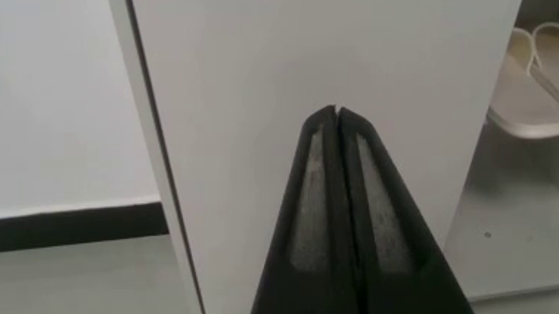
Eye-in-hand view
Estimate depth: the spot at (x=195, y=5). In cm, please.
26.0 cm
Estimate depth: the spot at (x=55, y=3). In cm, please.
53.7 cm
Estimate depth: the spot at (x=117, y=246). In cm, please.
77.8 cm
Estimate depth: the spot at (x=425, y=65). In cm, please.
31.3 cm
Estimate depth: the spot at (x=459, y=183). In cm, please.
39.7 cm
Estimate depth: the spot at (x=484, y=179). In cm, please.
66.7 cm
